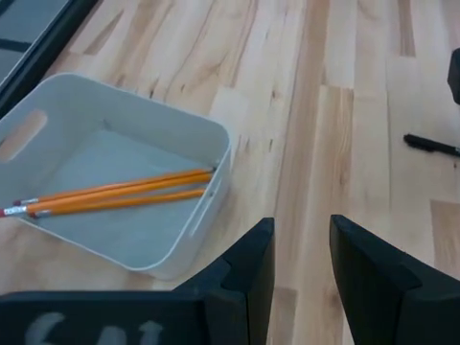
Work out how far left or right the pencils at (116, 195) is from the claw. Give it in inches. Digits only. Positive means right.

-6.1

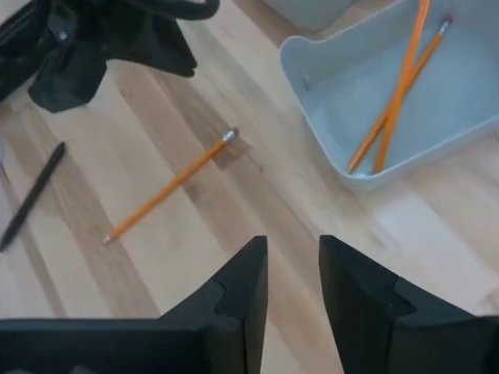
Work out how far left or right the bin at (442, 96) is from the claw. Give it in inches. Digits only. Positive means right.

6.3

